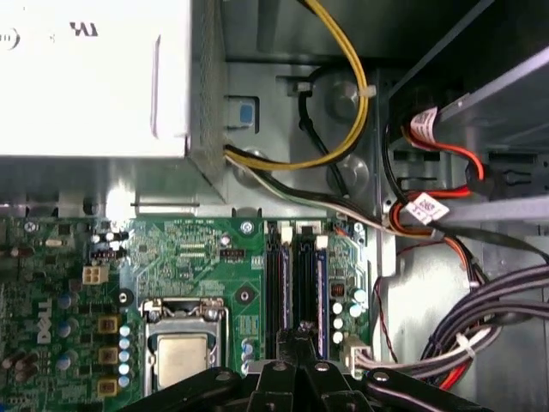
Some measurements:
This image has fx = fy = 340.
I want to know how far the processor socket at 182,355 is from the camera. Answer in cm. 20.5 cm
Going by depth from the camera, is the grey power supply at 95,77 the nearer one relative to the spot at pixel 493,179? yes
Please tell me the depth of the spot at pixel 251,346 as seen from the camera. Answer in cm. 21.3 cm
